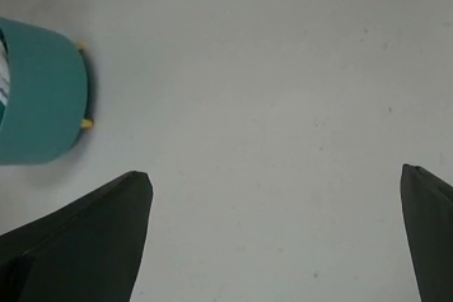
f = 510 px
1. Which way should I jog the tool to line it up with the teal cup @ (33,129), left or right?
left
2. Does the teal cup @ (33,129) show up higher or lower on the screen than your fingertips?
higher
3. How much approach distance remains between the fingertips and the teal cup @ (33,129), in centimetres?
20.9 centimetres
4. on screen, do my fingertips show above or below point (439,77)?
below
